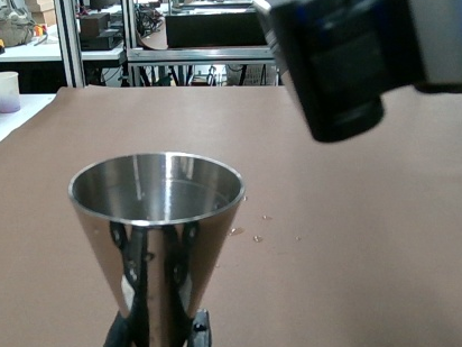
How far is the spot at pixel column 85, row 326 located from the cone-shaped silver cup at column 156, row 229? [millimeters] ~344 millimeters
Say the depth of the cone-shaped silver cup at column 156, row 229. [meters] ~0.101 meters
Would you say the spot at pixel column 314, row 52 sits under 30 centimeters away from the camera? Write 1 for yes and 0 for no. 1
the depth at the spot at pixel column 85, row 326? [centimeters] ~39.6 centimeters
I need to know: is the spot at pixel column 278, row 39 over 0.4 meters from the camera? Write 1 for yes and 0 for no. 0
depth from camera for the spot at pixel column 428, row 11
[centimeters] ~12.9 centimeters
